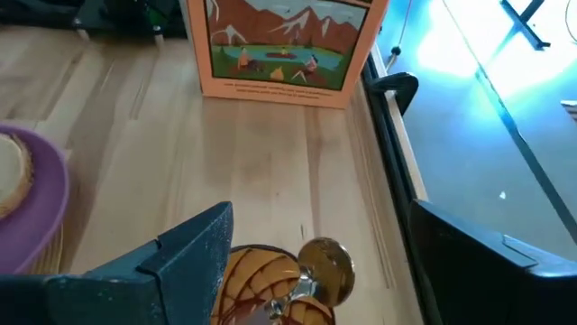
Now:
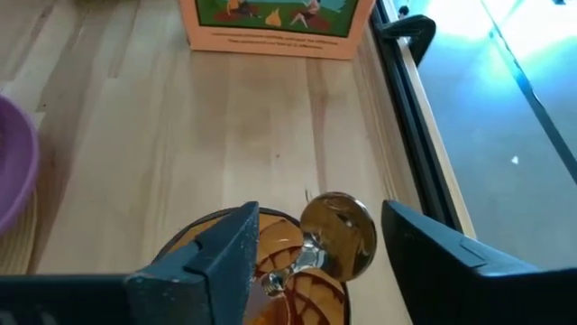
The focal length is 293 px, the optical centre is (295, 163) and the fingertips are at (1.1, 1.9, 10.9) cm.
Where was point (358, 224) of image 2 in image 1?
[341, 263]
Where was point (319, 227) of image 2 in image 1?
[313, 264]
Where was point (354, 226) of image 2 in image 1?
[338, 264]
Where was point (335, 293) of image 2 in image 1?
[325, 318]
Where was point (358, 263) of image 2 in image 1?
[341, 292]
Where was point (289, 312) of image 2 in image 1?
out of view
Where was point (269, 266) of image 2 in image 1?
[268, 295]
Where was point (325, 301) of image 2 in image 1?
[316, 324]
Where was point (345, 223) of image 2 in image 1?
[332, 262]
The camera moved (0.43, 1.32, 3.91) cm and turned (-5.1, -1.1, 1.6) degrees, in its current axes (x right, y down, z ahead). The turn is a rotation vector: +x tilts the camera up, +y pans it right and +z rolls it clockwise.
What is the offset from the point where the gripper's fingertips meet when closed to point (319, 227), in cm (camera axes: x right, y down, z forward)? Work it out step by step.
Match in image 1: (313, 264)
Lens distortion: small
Without the rotation = (313, 264) rotated by (5.1, 1.1, -1.6) degrees = (321, 235)
Disparity in y = 235 − 227 = 8 px, too small to triangulate
Estimated depth ≈ 11.6 cm
Right of the camera = (x − centre x) × depth ÷ focal length = (319 − 295) × 11.6 ÷ 293 = 1.0 cm
Down from the camera = (y − centre y) × depth ÷ focal length = (227 − 163) × 11.6 ÷ 293 = 2.5 cm
From the fingertips = (right, down, depth) − fingertips = (1.0, 2.5, 11.6) − (1.1, 1.9, 10.9) = (-0.1, 0.6, 0.7) cm
Would closing now pinch that exact spot? yes
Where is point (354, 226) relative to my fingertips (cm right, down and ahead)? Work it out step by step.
Match in image 1: (338, 264)
Lens distortion: small
Without the rotation = (338, 264) rotated by (5.1, 1.1, -1.6) degrees = (345, 235)
Disparity in x = 345 − 354 = -9 px, too small to triangulate
Estimated depth ≈ 10.3 cm
Right of the camera = (x − centre x) × depth ÷ focal length = (354 − 295) × 10.3 ÷ 293 = 2.1 cm
Down from the camera = (y − centre y) × depth ÷ focal length = (226 − 163) × 10.3 ÷ 293 = 2.2 cm
From the fingertips = (right, down, depth) − fingertips = (2.1, 2.2, 10.3) − (1.1, 1.9, 10.9) = (1.0, 0.3, -0.6) cm
Would closing now pinch that exact spot? yes
